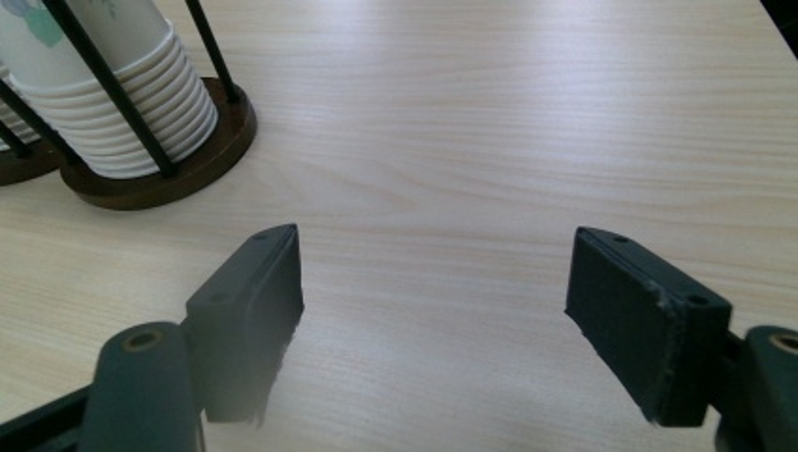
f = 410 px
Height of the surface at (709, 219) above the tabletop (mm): 0
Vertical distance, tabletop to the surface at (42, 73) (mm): 69
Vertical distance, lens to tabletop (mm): 144
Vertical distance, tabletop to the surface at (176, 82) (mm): 45
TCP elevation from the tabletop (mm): 52
